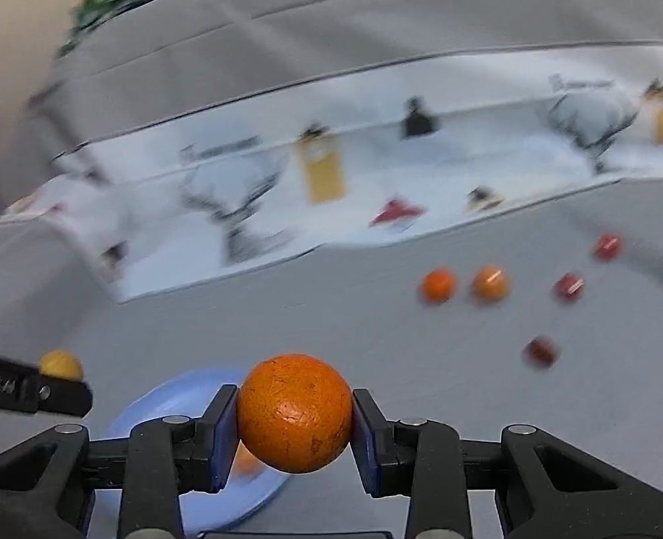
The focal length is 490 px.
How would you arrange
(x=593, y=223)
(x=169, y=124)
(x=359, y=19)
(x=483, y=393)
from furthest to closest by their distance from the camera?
(x=169, y=124), (x=359, y=19), (x=593, y=223), (x=483, y=393)

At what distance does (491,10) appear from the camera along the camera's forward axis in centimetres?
67.1

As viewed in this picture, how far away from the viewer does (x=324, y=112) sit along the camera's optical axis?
2.449 feet

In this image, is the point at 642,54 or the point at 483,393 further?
the point at 642,54

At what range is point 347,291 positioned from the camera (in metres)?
0.62

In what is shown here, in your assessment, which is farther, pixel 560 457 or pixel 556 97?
pixel 556 97

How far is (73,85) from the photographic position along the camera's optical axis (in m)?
0.74

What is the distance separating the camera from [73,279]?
2.053 ft

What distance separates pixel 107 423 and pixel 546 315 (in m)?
0.49

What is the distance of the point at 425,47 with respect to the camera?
2.285 ft

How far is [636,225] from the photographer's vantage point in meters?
0.58

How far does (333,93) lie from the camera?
28.88 inches

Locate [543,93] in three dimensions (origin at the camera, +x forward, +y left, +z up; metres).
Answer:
(0.695, -0.339, 0.278)

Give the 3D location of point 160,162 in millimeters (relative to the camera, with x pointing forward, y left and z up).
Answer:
(768, 281, 179)

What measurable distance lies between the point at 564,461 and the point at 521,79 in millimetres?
743

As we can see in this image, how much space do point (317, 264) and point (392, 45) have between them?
1.169 feet

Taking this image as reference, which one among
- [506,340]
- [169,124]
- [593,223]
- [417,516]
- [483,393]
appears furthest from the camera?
[169,124]

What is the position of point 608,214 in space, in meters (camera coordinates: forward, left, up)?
(0.615, -0.393, 0.079)

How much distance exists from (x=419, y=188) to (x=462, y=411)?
1.397 feet

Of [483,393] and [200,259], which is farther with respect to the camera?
[200,259]

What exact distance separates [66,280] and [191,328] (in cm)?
19.2

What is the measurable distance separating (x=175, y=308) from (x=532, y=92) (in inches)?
24.84

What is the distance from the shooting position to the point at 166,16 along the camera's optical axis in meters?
0.72
